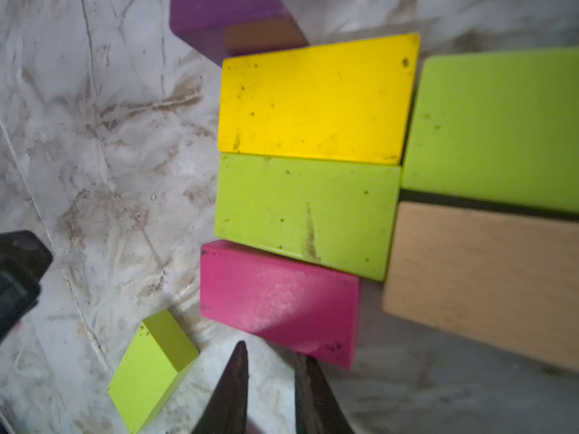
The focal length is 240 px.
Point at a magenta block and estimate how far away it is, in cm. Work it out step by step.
Pixel: (288, 300)
Opposite edges: (200, 281), (357, 323)
Apparent size = sqrt((357 - 200)^2 + (323 - 281)^2) = 163 px
Real size ≈ 5.8 cm
Depth = focal length * real size / apparent size = 240 * 5.8 / 163 = 8.5 cm
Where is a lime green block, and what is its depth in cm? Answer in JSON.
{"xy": [517, 133], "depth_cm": 5.2}
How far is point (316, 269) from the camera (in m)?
0.074
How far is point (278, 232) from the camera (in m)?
0.080
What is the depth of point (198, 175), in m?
0.113
